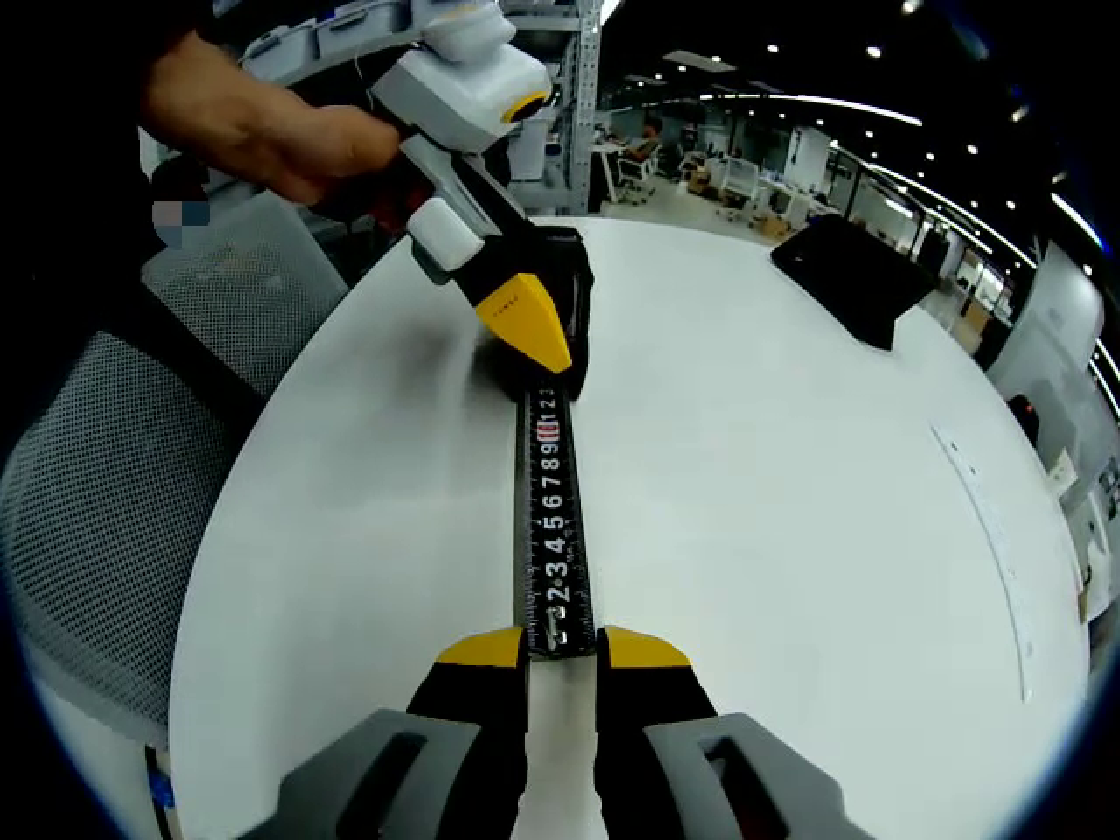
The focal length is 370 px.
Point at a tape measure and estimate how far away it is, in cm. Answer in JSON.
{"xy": [553, 611], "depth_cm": 11.8}
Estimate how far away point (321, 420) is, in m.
0.197
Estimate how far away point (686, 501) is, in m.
0.174
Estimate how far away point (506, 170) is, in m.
0.887
